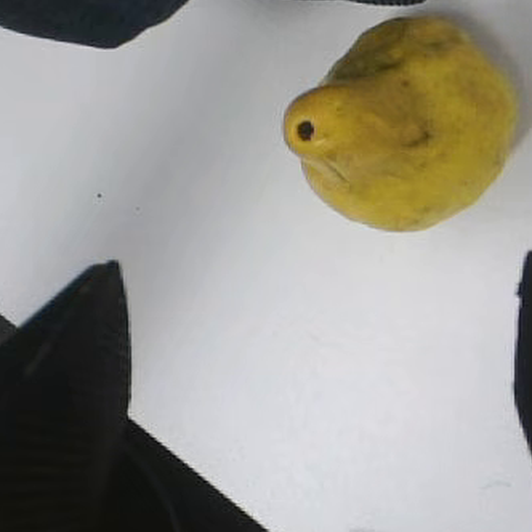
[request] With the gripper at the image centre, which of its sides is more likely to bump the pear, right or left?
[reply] right
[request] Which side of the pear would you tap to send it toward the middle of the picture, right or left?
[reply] right
